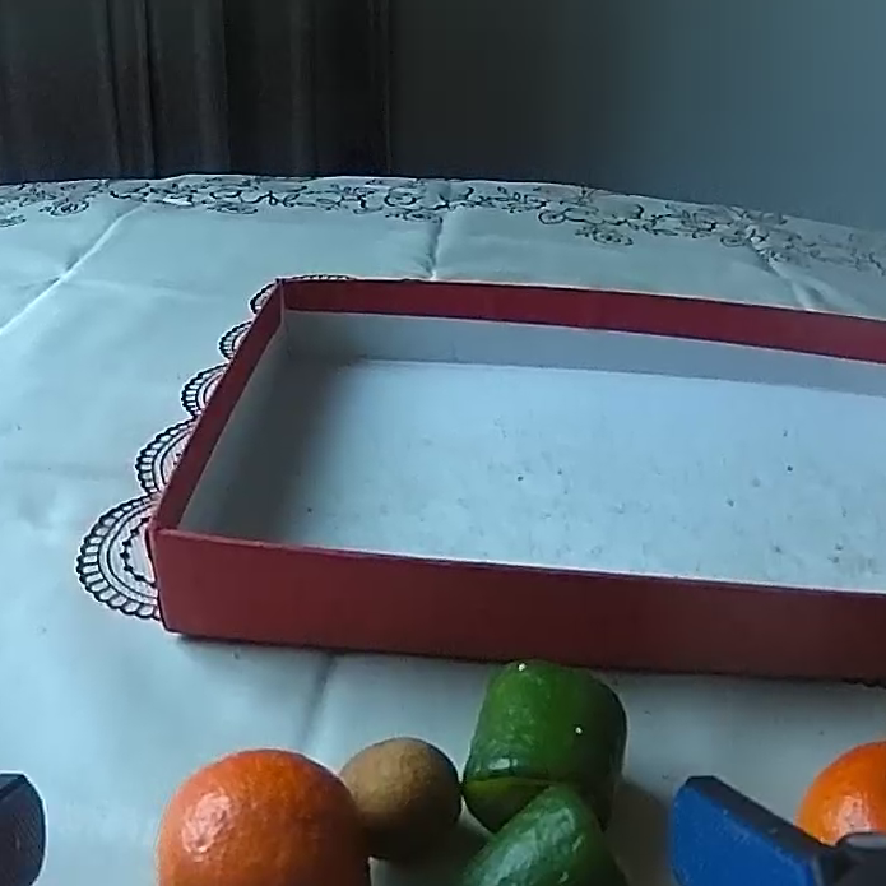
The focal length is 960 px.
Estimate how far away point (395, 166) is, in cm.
134.7
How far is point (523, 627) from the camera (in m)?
0.233
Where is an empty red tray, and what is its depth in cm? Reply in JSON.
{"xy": [639, 625], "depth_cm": 22.7}
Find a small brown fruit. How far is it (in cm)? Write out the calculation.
Pixel: (400, 799)
Edges: (386, 740), (429, 856)
Apparent size = √((429 - 386)² + (856 - 740)²) = 124 px
Real size ≈ 2.5 cm
Depth = focal length · real size / apparent size = 960 · 2.5 / 124 = 19.4 cm
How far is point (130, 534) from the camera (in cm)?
29.2
